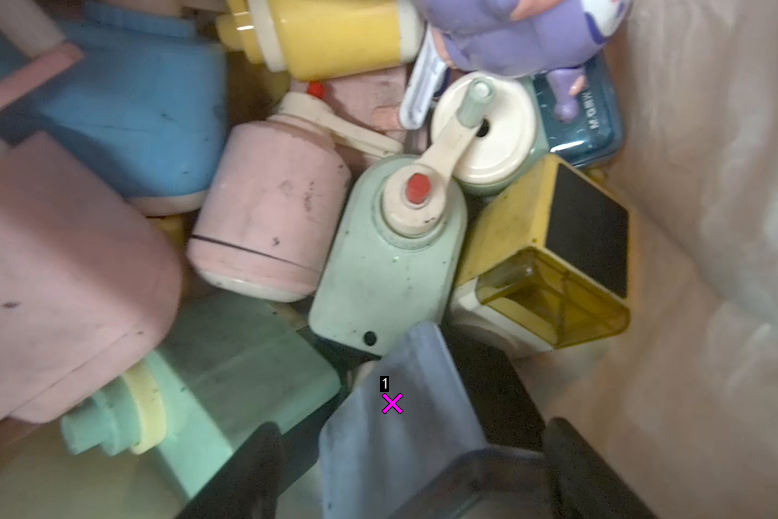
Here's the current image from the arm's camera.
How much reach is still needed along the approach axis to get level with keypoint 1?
2.6 cm from the fingertips.
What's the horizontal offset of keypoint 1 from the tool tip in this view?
For keypoint 1: 0.7 cm left.
